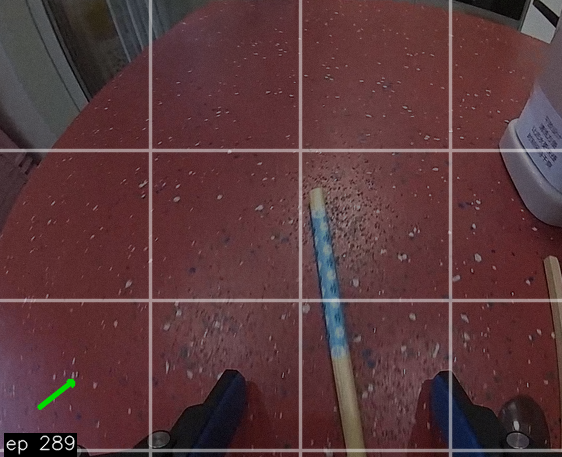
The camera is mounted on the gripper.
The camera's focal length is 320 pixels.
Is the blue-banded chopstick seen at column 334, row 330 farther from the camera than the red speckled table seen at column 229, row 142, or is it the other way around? the red speckled table
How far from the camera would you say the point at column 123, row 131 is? approximately 28.0 centimetres
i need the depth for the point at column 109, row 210 approximately 21.9 centimetres
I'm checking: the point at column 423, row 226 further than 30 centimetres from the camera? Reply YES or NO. NO
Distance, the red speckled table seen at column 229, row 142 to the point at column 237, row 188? approximately 5.1 centimetres
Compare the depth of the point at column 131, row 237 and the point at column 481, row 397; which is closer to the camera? the point at column 481, row 397
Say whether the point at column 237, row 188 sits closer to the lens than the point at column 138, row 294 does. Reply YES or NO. NO
